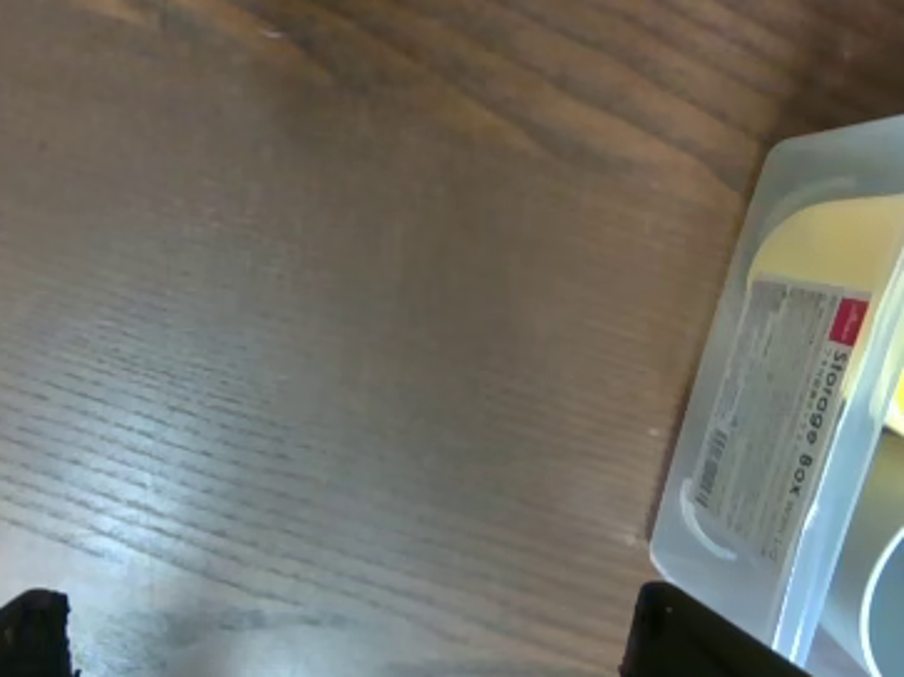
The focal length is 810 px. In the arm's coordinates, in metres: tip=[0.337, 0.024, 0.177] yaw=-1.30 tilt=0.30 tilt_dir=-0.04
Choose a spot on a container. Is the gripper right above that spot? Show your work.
Container: pixel (810, 339)
Spot straight below the gripper: (278, 346)
Gap right in the image ≈ 0.146 m
Gap up in the image ≈ 0.013 m
Image right, in the arm's axes = (cos(yaw), sin(yaw)) = (cos(-1.30), sin(-1.30)) = (0.267, -0.964)
Image up, in the arm's axes = (-sin(yaw), cos(yaw)) = (0.964, 0.267)
Move = gap right × image right + gap up × image up = 0.146 × (0.267, -0.964) + 0.013 × (0.964, 0.267) = (0.052, -0.137) m
New position = tip + move = (0.337, 0.024) + (0.052, -0.137) = (0.389, -0.113) m
Length of the move = √(0.052² + (-0.137)²) = 0.147 m
Lined up (within 0.02 m)? 0.147 ≥ 0.02, so no
